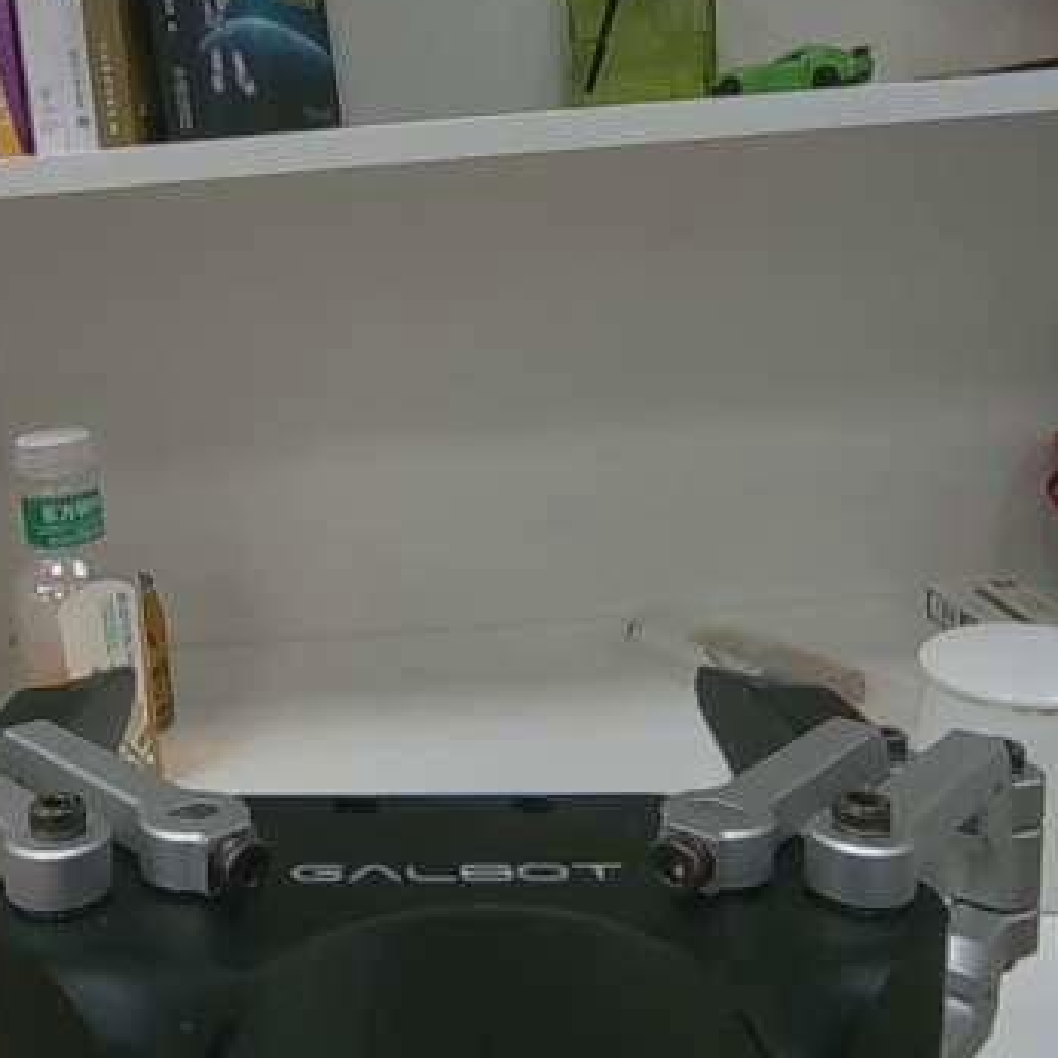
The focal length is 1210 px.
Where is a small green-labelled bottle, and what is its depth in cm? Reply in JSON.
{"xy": [640, 7], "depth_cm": 73.3}
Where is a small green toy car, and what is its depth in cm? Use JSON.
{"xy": [802, 68], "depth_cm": 57.7}
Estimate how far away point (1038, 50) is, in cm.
75.9
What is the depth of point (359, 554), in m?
0.85
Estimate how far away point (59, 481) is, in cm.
62.3
